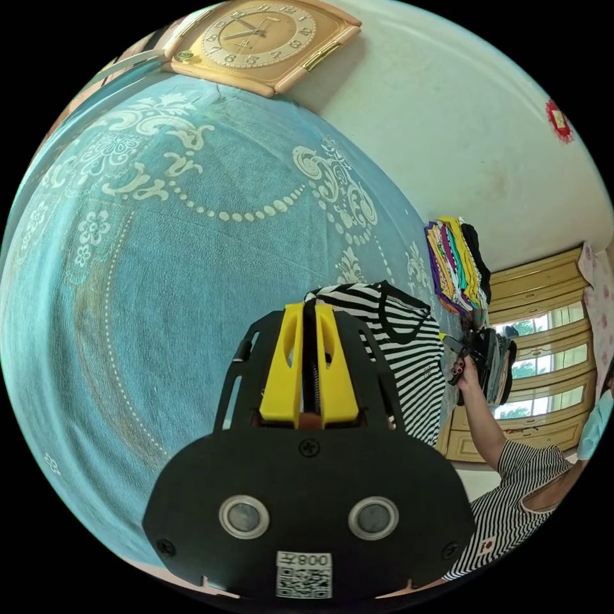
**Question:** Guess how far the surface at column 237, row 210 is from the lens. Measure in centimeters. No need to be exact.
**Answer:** Maybe 18 cm.

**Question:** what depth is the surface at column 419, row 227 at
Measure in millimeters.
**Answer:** Somewhere near 693 mm.

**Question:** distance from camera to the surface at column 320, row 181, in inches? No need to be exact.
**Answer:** The depth is 11 in.

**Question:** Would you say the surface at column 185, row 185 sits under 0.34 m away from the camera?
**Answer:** yes

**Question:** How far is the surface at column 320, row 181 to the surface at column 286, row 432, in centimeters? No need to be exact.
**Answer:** I'd say 37 cm.

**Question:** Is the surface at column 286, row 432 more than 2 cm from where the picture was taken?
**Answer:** yes

